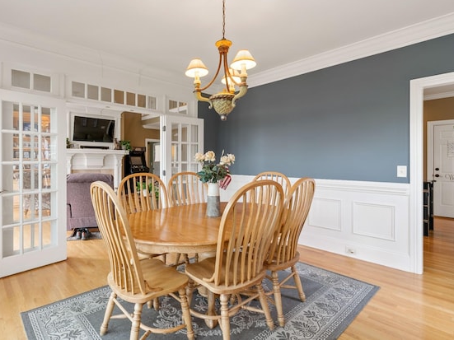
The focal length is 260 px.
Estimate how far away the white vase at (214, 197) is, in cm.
220.7
